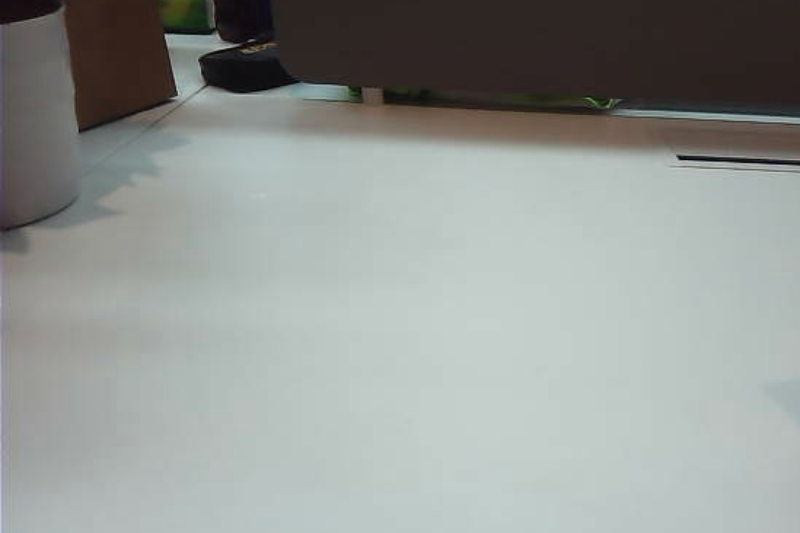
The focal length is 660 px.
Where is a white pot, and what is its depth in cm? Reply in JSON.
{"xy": [40, 168], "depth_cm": 46.8}
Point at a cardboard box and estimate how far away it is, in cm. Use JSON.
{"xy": [121, 67], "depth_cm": 65.7}
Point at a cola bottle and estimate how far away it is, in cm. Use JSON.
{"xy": [230, 5], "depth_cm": 95.4}
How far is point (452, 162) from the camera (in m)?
0.622
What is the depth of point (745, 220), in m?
0.538
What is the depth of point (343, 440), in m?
0.313
